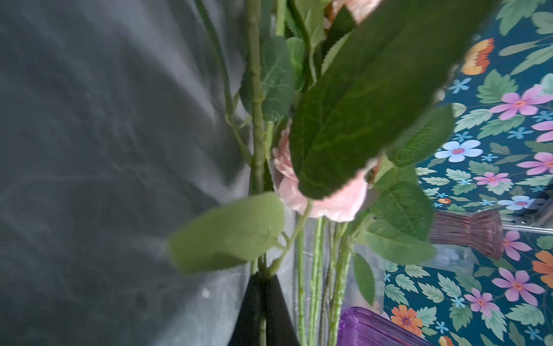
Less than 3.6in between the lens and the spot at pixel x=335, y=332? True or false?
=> false
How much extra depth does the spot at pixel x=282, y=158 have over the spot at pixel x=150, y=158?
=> 1.8in
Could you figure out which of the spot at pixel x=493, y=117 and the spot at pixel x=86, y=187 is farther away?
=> the spot at pixel x=493, y=117
